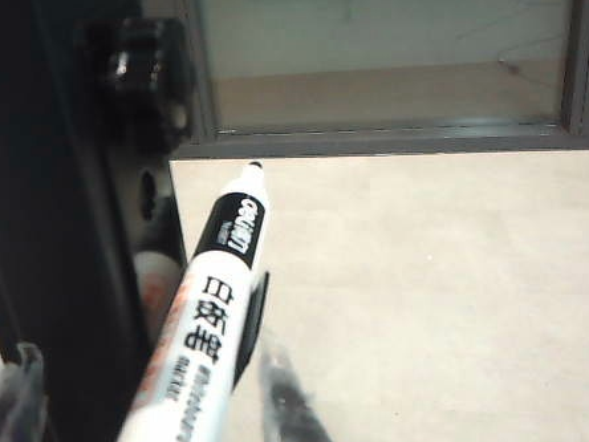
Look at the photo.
**Question:** When a scanner sweeps this picture from top to bottom, does it reach the pen at (208,313) earlier than the shiny black clip-like fitting at (138,72)?
**Answer:** No

**Question:** If a banner gradually covered the image from the top down, which of the pen at (208,313) or the shiny black clip-like fitting at (138,72) would be hidden first?
**Answer:** The shiny black clip-like fitting

